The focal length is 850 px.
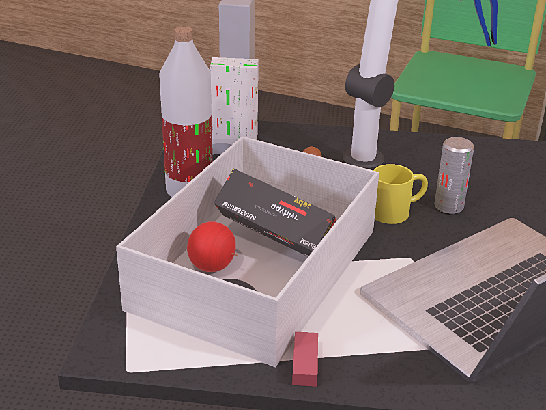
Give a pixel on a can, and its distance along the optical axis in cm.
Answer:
(454, 175), 148.4 cm

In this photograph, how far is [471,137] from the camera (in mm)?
1782

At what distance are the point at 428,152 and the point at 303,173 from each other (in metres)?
0.356

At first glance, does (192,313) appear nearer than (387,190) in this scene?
Yes

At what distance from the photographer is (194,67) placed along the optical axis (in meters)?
1.431

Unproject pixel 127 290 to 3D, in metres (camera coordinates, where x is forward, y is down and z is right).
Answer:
(1.264, 0.127, -0.215)

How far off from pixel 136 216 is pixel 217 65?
0.347 metres

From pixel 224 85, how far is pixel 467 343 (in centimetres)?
72.3

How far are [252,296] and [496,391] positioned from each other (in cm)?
36.0

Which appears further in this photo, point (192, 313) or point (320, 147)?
point (320, 147)

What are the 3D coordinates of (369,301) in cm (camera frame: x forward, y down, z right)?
(131.8, 14.8, 15.0)

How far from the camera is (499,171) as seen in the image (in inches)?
65.50

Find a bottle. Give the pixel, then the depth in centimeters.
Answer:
(185,113), 145.7 centimeters

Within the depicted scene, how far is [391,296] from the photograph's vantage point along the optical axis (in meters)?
1.316

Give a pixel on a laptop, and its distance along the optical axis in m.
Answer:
(472,298), 1.312 m

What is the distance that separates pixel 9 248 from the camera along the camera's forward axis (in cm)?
285.6

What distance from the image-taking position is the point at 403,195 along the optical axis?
1476 mm

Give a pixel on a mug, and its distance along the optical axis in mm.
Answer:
[396, 195], 1472 mm

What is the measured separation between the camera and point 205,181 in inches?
55.95

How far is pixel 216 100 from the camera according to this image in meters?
1.687
